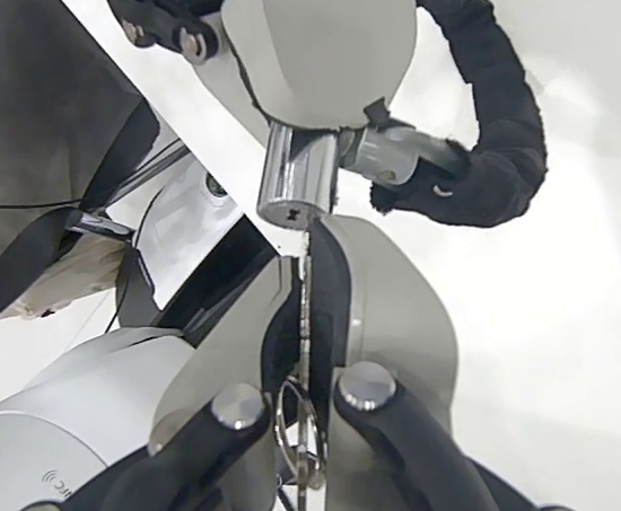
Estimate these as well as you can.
Depth estimate for pixel (294, 337), please. I need it in cm.
Its depth is about 11.4 centimetres.
Determine the distance from pixel (597, 11) to pixel (396, 375). I need it in cm.
approx 31.4 centimetres
Depth check: which is nearer the camera, pixel (582, 389) or pixel (433, 202)?
Pixel (433, 202), by the look of it.
What depth would a depth sensor at the camera report for pixel (396, 375) (cm)?
About 9.4 centimetres.
What depth would a depth sensor at the camera report for pixel (597, 11) (cm)?
31.0 centimetres, roughly.
How far off is pixel (297, 182) from whoever took this picture (cm)?
12.6 centimetres or so.
Using depth, how far is pixel (297, 182) from pixel (582, 389) (cm)?
It's about 36.0 centimetres.
